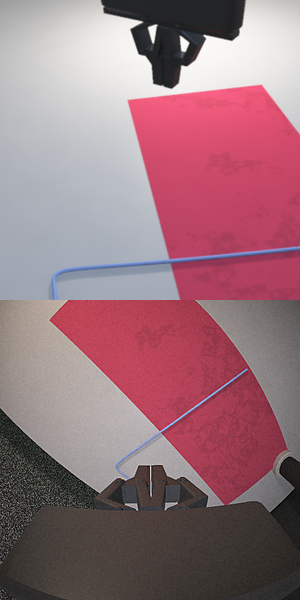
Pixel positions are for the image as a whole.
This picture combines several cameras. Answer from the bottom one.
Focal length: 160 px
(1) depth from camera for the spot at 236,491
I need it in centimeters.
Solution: about 42.2 cm
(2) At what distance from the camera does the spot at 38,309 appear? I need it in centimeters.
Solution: about 23.4 cm
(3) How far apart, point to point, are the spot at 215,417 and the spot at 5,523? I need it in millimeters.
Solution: about 644 mm
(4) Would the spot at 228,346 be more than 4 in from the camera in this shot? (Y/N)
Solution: Y
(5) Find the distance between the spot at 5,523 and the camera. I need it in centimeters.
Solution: about 32.2 cm
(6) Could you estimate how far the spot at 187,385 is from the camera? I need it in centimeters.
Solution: about 31.9 cm
